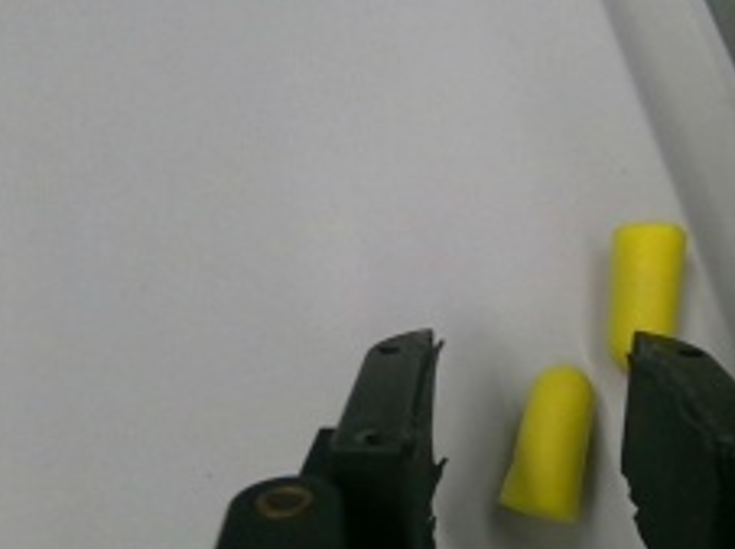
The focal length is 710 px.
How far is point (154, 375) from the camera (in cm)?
12.8
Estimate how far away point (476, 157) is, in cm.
13.5
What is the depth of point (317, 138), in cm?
13.8
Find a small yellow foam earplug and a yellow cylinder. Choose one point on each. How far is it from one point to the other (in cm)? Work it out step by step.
Small yellow foam earplug: pixel (541, 492), depth ≈ 10.7 cm
Yellow cylinder: pixel (652, 245), depth ≈ 11.7 cm
Difference in the image plane ≈ 4.3 cm
Depth difference = 11.7 - 10.7 = 1.0 cm
Straight-line distance = sqrt(difference in the image plane^2 + depth difference^2) = sqrt(4.3^2 + 1.0^2) = 4.4 cm
